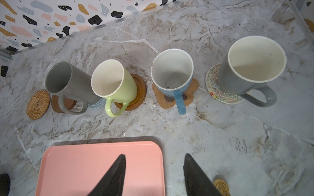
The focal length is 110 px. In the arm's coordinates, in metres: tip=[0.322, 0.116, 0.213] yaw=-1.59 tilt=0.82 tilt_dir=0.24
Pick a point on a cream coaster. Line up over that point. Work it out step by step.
Cream coaster: pixel (214, 86)
Going straight down, the gripper lands at: (174, 143)
Error right in the image: about 0.111 m
Error up in the image: about 0.129 m
Image right, in the arm's axes = (cos(yaw), sin(yaw)) = (cos(-1.59), sin(-1.59)) = (-0.019, -1.000)
Image up, in the arm's axes = (-sin(yaw), cos(yaw)) = (1.000, -0.019)
Move = error right * image right + error up * image up = 0.111 * (-0.019, -1.000) + 0.129 * (1.000, -0.019) = (0.127, -0.113) m
New position = tip + move = (0.322, 0.116) + (0.127, -0.113) = (0.449, 0.003) m
Length of the move = sqrt(0.127^2 + (-0.113)^2) = 0.170 m
Lined up before the move (within 0.02 m)? 0.170 >= 0.02, so no
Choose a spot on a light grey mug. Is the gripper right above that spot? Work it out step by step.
Light grey mug: pixel (251, 68)
Going straight down, the gripper lands at: (174, 143)
Error right in the image: about 0.174 m
Error up in the image: about 0.143 m
Image right, in the arm's axes = (cos(yaw), sin(yaw)) = (cos(-1.59), sin(-1.59)) = (-0.019, -1.000)
Image up, in the arm's axes = (-sin(yaw), cos(yaw)) = (1.000, -0.019)
Move = error right * image right + error up * image up = 0.174 * (-0.019, -1.000) + 0.143 * (1.000, -0.019) = (0.140, -0.177) m
New position = tip + move = (0.322, 0.116) + (0.140, -0.177) = (0.462, -0.061) m
Length of the move = sqrt(0.140^2 + (-0.177)^2) = 0.226 m
Lined up (within 0.02 m)? 0.226 >= 0.02, so no
